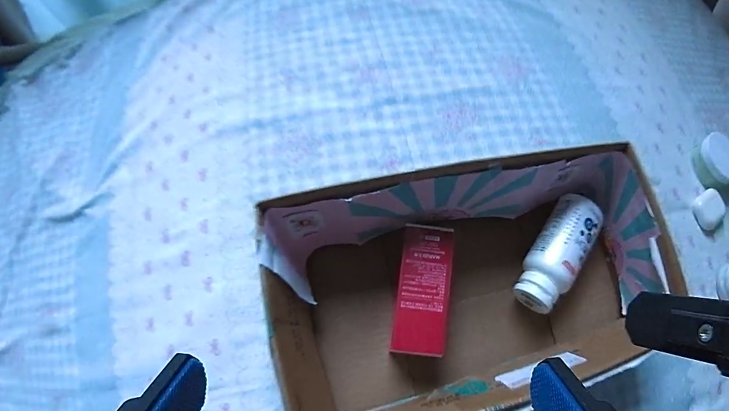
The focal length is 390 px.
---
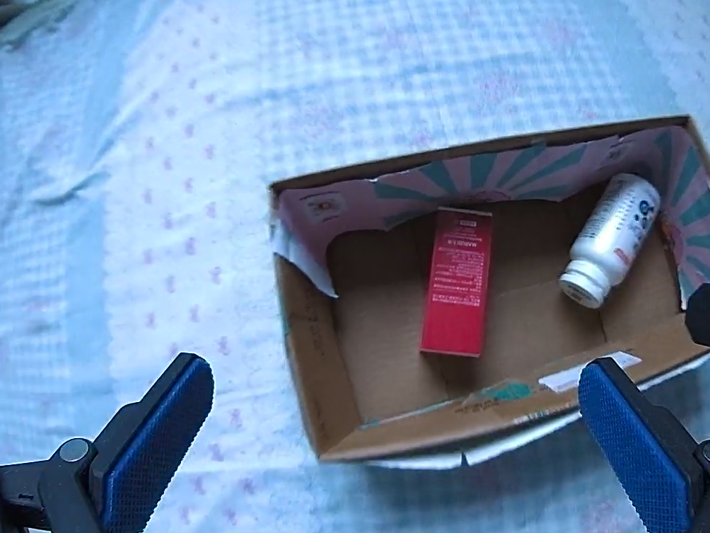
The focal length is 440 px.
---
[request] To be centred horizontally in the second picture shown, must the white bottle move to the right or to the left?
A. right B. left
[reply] B. left
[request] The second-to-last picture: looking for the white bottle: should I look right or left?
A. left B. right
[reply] B. right
